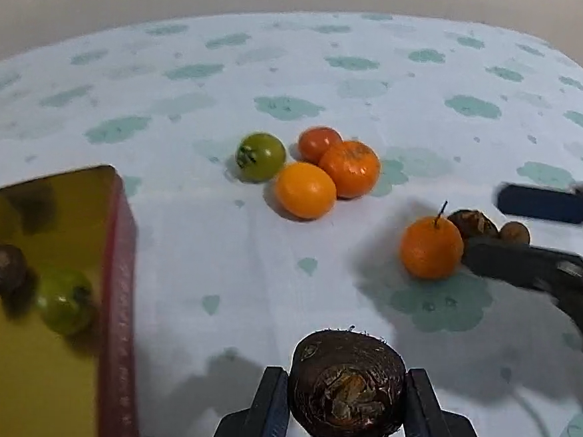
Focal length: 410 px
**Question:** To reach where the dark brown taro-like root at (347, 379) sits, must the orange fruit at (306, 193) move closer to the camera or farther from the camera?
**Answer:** Closer

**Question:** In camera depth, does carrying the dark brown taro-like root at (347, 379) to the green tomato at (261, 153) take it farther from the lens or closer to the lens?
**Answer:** Farther

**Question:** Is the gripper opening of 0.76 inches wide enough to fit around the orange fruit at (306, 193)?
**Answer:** No

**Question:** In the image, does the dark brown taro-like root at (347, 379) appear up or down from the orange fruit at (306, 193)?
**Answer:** Down

